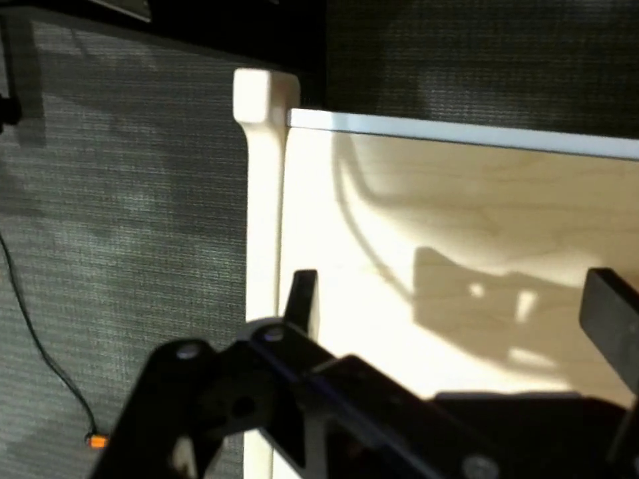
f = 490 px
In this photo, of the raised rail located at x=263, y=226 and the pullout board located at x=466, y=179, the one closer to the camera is the pullout board.
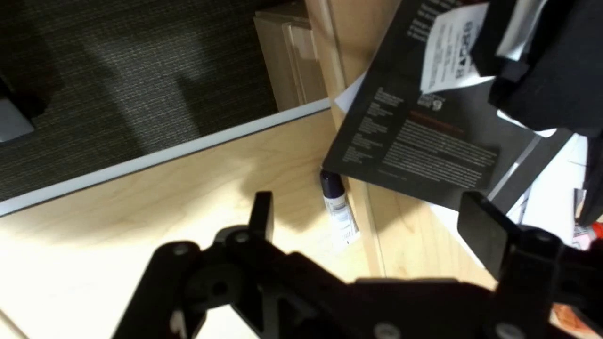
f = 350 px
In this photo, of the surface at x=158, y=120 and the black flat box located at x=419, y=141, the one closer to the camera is the black flat box located at x=419, y=141.
